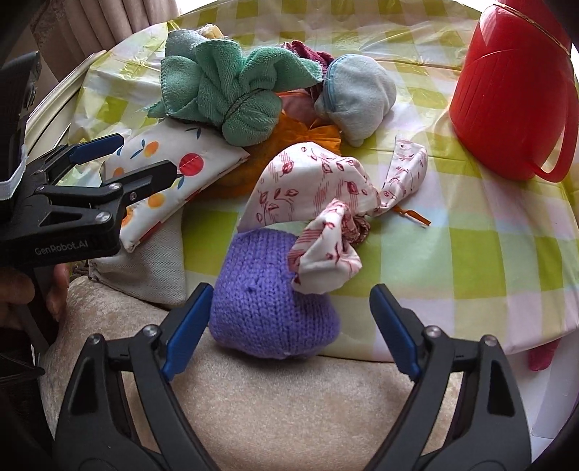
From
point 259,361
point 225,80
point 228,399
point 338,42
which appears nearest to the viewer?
point 228,399

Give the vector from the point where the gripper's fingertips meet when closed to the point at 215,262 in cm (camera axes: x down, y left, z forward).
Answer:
(-0.9, 6.0, 3.2)

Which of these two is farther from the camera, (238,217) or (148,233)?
(238,217)

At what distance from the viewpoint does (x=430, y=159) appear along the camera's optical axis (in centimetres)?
17.1

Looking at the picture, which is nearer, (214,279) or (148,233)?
(148,233)

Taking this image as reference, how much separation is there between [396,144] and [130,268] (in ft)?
0.824

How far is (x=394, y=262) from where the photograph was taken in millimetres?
138

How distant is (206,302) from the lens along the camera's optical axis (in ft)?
0.321

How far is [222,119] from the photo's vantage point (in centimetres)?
15.0

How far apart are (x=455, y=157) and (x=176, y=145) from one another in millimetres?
246

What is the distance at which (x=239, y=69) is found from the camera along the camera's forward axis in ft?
0.421

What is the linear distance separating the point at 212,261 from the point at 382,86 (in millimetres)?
223

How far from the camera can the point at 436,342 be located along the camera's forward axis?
0.062 metres

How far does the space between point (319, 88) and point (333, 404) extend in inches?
9.12

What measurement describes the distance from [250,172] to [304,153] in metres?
0.084

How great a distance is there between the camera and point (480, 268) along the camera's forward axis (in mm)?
120

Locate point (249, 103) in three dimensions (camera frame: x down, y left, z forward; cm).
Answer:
(-8.7, 3.1, 14.1)

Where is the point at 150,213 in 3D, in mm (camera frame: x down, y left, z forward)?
(-8, 98, 132)

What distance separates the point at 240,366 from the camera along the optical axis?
9.9cm

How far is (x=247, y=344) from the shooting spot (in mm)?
85

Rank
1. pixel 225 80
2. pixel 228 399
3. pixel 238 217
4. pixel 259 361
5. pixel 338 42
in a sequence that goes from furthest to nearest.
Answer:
pixel 338 42, pixel 238 217, pixel 225 80, pixel 259 361, pixel 228 399

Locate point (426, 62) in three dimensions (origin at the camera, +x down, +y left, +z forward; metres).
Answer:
(-0.288, -0.236, 0.261)

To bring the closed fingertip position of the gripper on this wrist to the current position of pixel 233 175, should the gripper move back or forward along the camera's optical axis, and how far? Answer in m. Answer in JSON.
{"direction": "forward", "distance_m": 0.049}

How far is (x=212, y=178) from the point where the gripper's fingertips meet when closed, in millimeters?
96

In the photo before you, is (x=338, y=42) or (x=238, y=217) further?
(x=338, y=42)

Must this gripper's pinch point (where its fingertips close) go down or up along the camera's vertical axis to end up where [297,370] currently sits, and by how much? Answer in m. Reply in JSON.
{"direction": "down", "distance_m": 0.041}

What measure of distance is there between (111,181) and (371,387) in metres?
0.176
